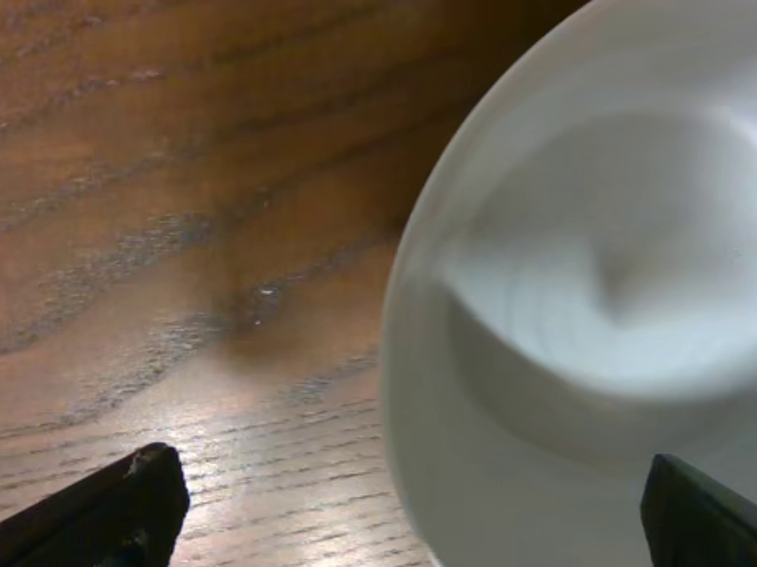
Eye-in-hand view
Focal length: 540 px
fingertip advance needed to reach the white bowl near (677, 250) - 0.049 m.
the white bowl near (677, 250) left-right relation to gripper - Right.
